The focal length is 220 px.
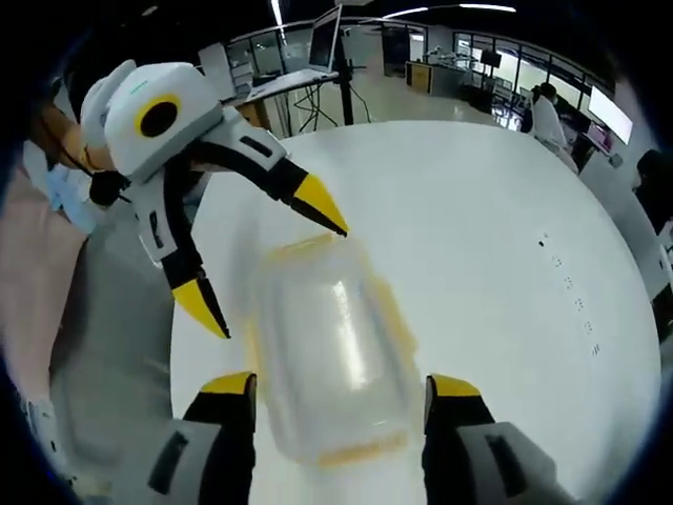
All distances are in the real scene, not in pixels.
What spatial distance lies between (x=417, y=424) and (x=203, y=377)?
0.791 feet

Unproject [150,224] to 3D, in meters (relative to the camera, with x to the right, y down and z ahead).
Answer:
(-0.129, -0.032, 0.109)

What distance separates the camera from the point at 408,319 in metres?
0.226

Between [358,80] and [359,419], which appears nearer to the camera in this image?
[359,419]

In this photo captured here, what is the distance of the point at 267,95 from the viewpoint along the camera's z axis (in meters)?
0.444

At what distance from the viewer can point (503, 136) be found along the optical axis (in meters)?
0.497

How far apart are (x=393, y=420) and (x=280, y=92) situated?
731mm

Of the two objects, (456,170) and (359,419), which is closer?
(359,419)

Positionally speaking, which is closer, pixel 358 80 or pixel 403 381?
pixel 403 381

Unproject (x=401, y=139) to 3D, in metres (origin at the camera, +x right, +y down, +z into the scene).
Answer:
(0.150, -0.318, 0.451)

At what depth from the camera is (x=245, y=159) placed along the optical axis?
130 millimetres

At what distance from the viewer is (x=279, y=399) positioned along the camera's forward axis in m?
0.192

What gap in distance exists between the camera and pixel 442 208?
1.015 feet

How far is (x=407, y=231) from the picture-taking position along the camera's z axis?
0.290 metres

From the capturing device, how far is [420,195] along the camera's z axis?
330 millimetres

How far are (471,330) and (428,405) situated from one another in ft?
0.528

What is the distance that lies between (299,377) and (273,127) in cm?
229.7
